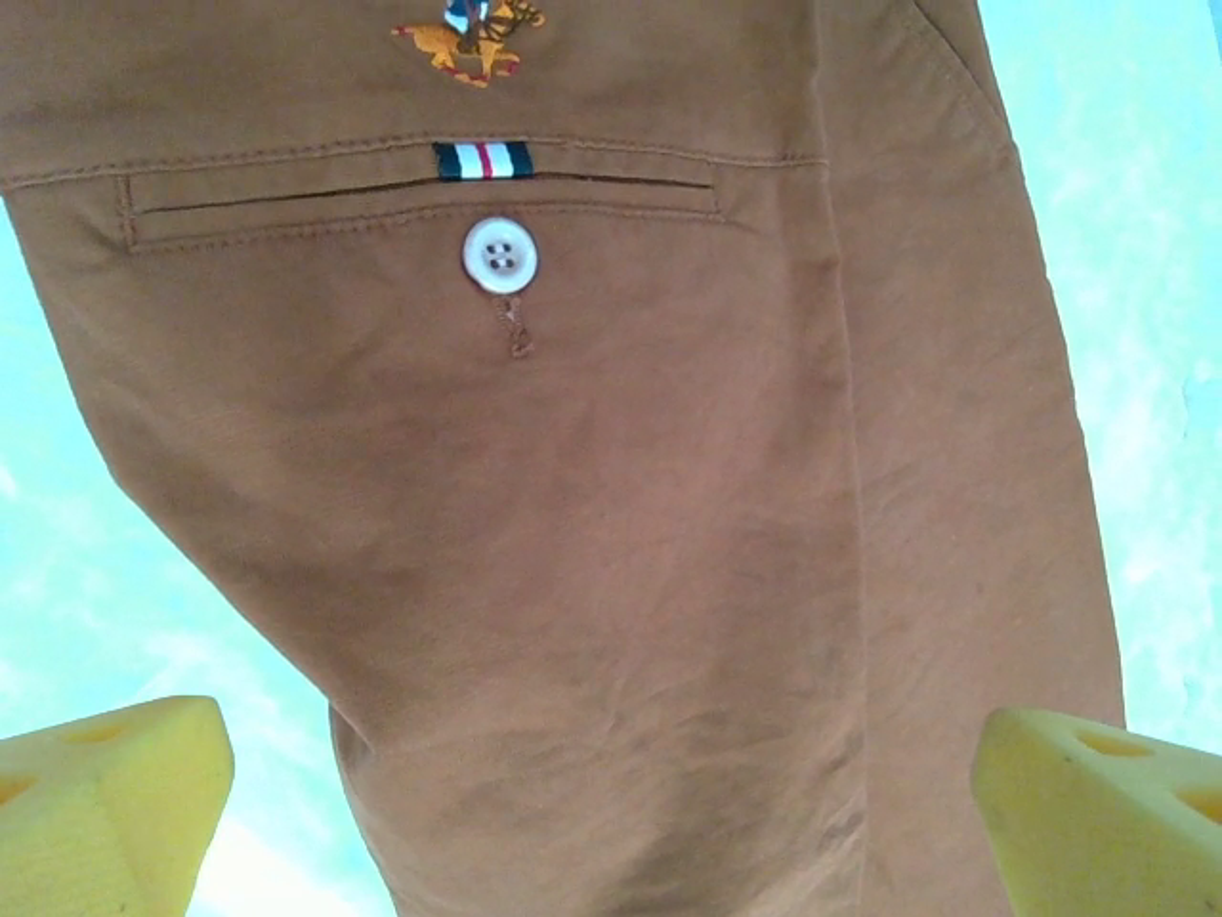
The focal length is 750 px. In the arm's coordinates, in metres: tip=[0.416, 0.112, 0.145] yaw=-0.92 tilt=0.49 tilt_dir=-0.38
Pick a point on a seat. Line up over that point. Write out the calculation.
Seat: pixel (105, 593)
Going straight down, the gripper lands at: (466, 569)
Offset right in the image ~ -0.075 m
Offset up in the image ~ -0.018 m
Image right, in the arm's axes = (cos(yaw), sin(yaw)) = (cos(-0.92), sin(-0.92)) = (0.606, -0.796)
Image up, in the arm's axes = (-sin(yaw), cos(yaw)) = (0.796, 0.606)
Move = offset right * image right + offset up * image up = -0.075 * (0.606, -0.796) + (-0.018) * (0.796, 0.606) = (-0.060, 0.049) m
New position = tip + move = (0.416, 0.112) + (-0.060, 0.049) = (0.356, 0.161) m
Length of the move = sqrt((-0.060)**2 + 0.049**2) = 0.077 m
Lined up before moving (within 0.02 m)? 0.077 >= 0.02, so no
